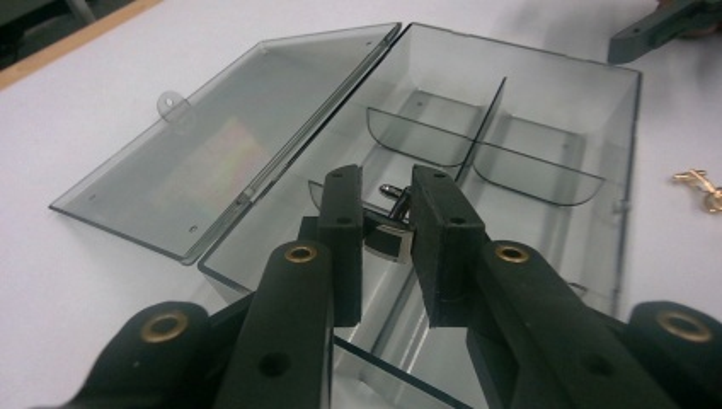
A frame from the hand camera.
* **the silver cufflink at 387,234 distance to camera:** 98 millimeters
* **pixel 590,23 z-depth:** 304 millimeters
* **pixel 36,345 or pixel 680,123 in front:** pixel 36,345
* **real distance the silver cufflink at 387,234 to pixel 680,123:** 234 millimeters
